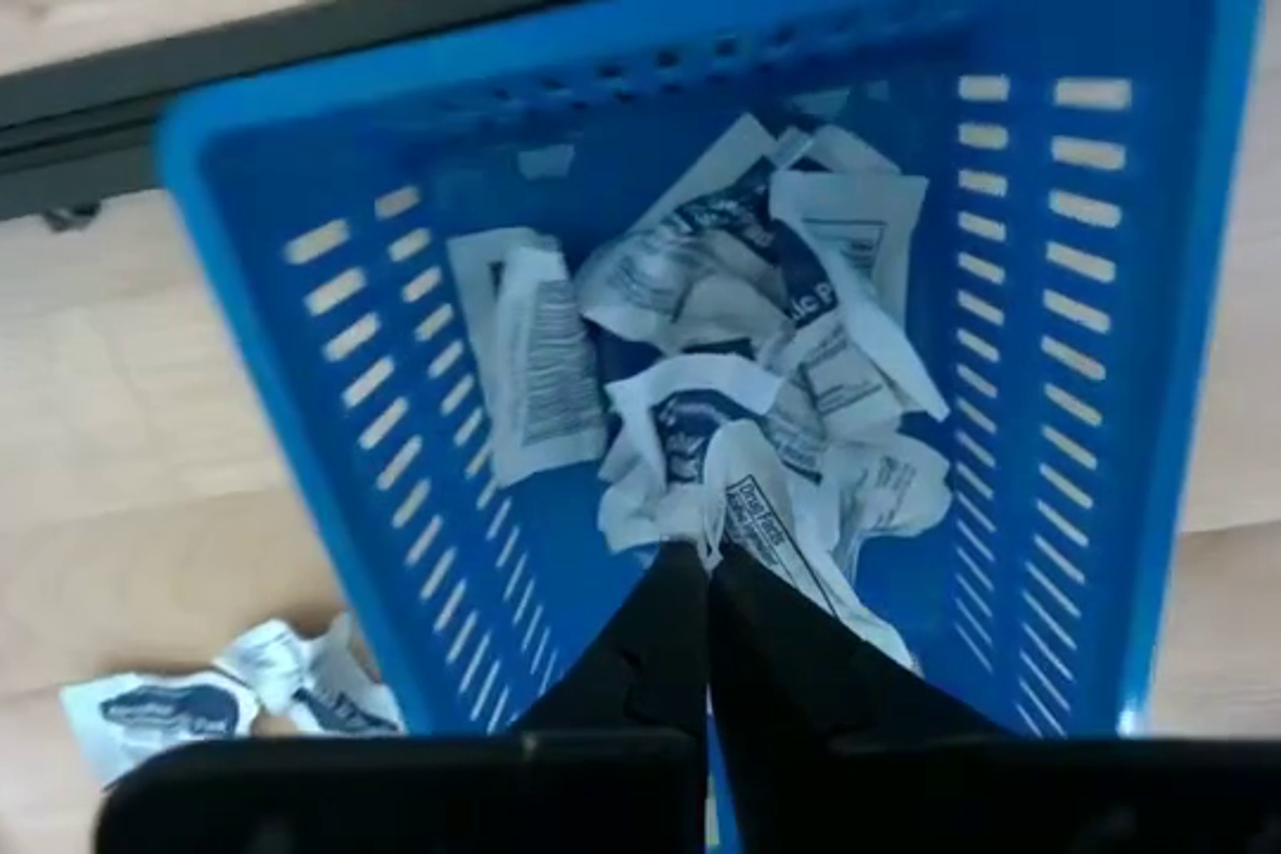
Which way in the image, up or down, should the robot move the blue perforated plastic tray at x=1056, y=105 to put it at the small white packet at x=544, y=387?
down

If the robot picked up the blue perforated plastic tray at x=1056, y=105, would it need to carry it left or right to reach the small white packet?
left

Is the small white packet too wide to be grasped by fingers that can open only to 0.3 inches? (yes/no)
Yes.

